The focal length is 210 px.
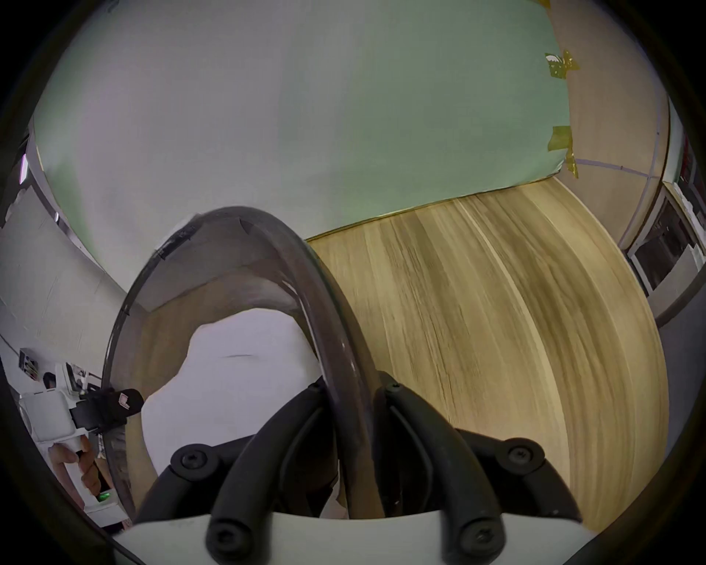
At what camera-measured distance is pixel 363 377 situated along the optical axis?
0.079 meters

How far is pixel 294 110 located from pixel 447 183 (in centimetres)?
24.8

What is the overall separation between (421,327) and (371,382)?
0.514 ft

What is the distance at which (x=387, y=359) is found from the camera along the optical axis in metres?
0.214

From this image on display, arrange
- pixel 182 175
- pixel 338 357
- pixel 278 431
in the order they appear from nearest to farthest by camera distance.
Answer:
1. pixel 278 431
2. pixel 338 357
3. pixel 182 175

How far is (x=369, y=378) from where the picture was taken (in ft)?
0.268

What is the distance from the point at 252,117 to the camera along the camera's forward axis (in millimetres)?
190

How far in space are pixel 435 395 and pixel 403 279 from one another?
0.469ft

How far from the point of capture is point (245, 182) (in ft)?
0.836

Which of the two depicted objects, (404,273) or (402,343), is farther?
(404,273)

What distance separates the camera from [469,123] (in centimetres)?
21.2

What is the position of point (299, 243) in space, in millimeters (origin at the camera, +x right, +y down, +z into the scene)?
(-28, -21, 108)

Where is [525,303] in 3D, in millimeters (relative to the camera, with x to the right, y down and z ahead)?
(205, 24, 193)

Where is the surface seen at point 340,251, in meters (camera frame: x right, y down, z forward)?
(-0.019, -0.048, 0.319)

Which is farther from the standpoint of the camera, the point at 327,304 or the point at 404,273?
the point at 404,273

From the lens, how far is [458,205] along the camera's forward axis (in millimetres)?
302

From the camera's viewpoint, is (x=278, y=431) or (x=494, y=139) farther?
(x=494, y=139)

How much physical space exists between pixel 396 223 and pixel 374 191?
62 mm

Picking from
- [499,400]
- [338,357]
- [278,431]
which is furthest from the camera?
[499,400]

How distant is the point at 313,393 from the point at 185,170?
344 mm

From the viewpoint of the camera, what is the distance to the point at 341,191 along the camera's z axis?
29.0 cm

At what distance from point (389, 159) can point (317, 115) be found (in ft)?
0.378

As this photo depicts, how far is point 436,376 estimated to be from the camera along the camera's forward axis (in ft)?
0.621
